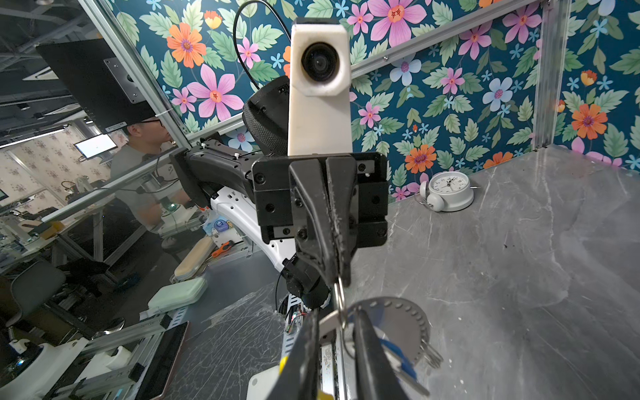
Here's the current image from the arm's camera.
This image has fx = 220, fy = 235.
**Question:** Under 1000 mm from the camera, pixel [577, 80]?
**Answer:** Yes.

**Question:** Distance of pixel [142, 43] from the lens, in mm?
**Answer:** 546

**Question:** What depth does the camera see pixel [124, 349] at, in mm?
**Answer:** 611

